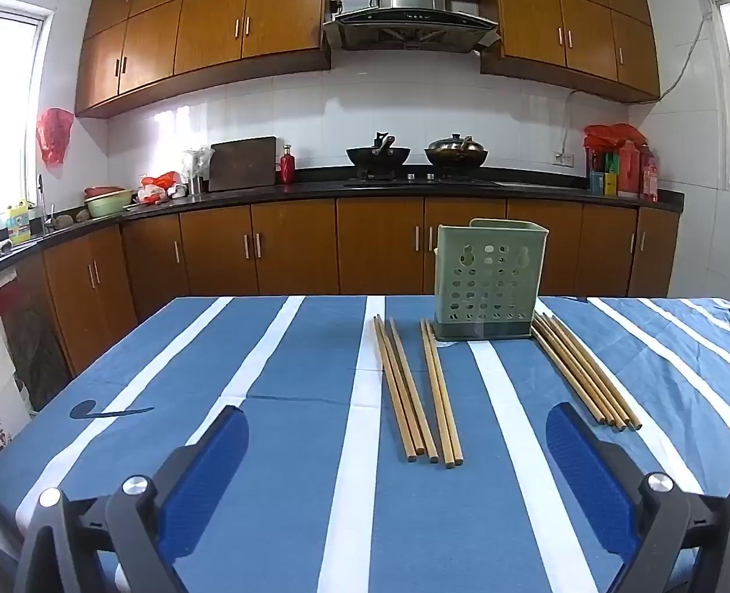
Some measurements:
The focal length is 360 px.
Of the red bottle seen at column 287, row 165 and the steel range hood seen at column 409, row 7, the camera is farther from the red bottle.
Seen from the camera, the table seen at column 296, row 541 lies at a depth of 19 centimetres.
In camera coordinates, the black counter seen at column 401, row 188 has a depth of 150 centimetres.
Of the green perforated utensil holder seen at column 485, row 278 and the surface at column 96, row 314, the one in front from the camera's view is the green perforated utensil holder seen at column 485, row 278.
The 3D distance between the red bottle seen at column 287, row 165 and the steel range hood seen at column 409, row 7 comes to 109 centimetres.
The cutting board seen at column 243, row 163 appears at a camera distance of 194 centimetres.
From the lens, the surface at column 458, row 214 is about 154 centimetres away.
